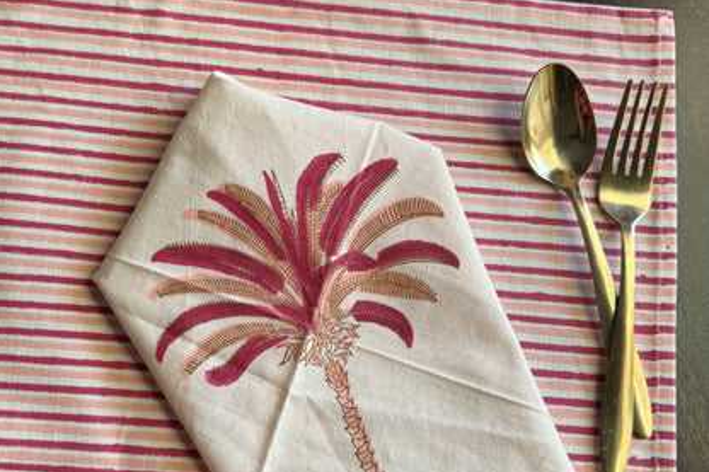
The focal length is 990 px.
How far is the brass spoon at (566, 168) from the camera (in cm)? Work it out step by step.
Opposite edges: (564, 64), (637, 436)
Physical size parallel to the image plane ≈ 21.2 cm
Size in the image = √((637 − 564)² + (436 − 64)²) = 379 px
Distance = focal length × physical size / size in the image = 990 × 21.2 / 379 = 55.4 cm
